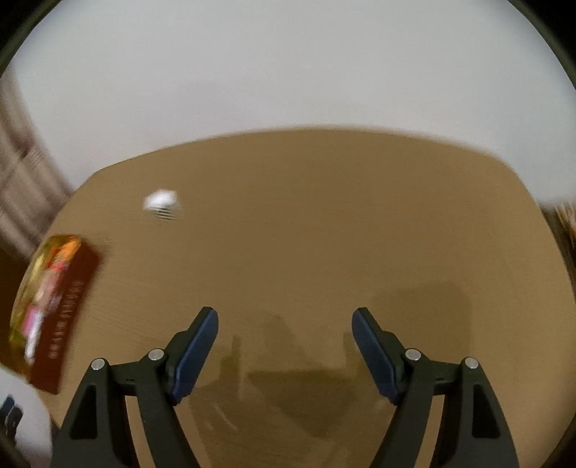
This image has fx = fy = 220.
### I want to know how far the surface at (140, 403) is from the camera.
about 1.7 in

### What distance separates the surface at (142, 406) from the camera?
about 1.6 in

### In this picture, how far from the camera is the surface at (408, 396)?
about 1.9 in

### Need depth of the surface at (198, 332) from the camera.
about 3.4 in

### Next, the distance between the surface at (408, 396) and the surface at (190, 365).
about 3.1 in

